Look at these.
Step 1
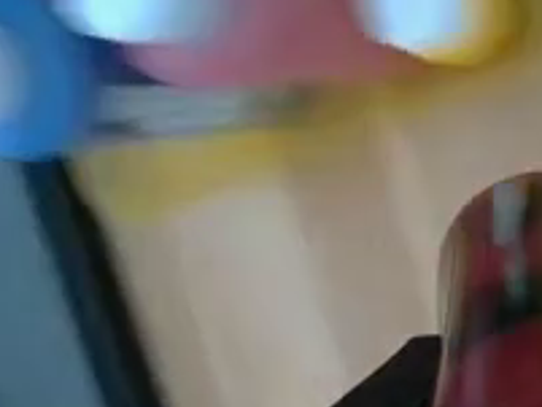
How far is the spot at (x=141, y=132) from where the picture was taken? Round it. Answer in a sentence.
Along the camera's viewing axis, the spot at (x=141, y=132) is 0.29m out.
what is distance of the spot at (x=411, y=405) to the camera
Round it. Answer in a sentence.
From where the picture was taken, the spot at (x=411, y=405) is about 0.08m away.
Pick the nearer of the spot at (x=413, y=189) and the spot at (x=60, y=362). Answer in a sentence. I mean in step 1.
Looking at the spot at (x=413, y=189) and the spot at (x=60, y=362), what sits nearer the lens is the spot at (x=413, y=189).
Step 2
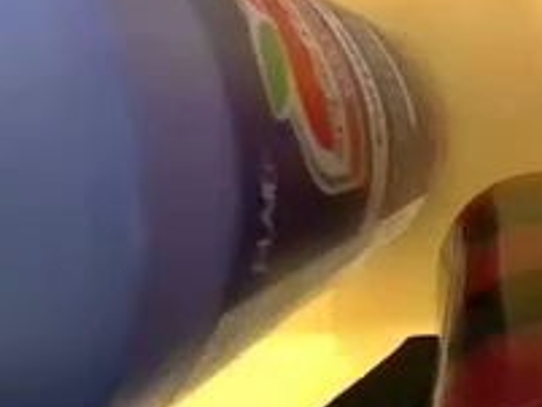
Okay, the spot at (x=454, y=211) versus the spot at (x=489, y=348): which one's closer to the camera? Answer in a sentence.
Looking at the spot at (x=454, y=211) and the spot at (x=489, y=348), what sits nearer the lens is the spot at (x=489, y=348).
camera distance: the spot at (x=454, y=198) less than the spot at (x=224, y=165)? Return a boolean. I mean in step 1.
true
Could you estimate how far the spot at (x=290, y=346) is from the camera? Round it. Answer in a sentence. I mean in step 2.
From the look of it, the spot at (x=290, y=346) is 0.19m from the camera.
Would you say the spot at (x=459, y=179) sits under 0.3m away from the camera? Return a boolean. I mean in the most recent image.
true
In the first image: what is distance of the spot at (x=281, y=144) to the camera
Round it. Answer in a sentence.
The image puts the spot at (x=281, y=144) at a depth of 0.38m.
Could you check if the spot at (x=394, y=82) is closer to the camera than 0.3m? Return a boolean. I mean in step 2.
true
